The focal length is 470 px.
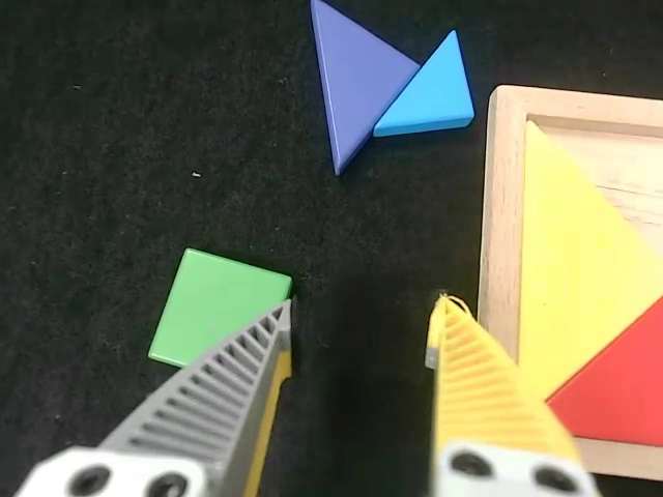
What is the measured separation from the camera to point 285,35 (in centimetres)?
17.6

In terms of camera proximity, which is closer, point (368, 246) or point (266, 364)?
point (266, 364)

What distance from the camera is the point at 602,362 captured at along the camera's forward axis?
14.5 centimetres

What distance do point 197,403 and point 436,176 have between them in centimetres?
11.1

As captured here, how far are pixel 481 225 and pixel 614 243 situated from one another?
0.139 ft

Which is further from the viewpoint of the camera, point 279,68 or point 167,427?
point 279,68

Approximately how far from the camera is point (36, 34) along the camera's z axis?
0.18 metres

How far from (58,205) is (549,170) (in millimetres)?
167

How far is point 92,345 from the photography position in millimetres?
151

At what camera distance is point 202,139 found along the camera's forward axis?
167 millimetres

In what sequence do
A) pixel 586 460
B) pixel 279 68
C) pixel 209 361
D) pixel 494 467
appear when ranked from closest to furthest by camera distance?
pixel 494 467 < pixel 209 361 < pixel 586 460 < pixel 279 68

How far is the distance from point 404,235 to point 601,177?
70mm

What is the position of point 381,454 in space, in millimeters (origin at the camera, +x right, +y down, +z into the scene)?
(19, 65, 145)

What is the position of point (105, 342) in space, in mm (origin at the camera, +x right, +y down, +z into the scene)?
(-69, 32, 152)

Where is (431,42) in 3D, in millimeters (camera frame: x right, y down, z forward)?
(41, -74, 175)

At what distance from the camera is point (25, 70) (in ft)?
0.57

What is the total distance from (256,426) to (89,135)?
125mm

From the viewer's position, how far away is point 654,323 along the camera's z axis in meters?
0.15

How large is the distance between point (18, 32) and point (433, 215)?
169 millimetres

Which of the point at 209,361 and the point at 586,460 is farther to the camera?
the point at 586,460

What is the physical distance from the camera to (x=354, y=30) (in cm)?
16.5

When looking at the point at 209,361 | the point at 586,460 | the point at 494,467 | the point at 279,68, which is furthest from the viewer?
the point at 279,68

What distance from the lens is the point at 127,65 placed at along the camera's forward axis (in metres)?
0.17
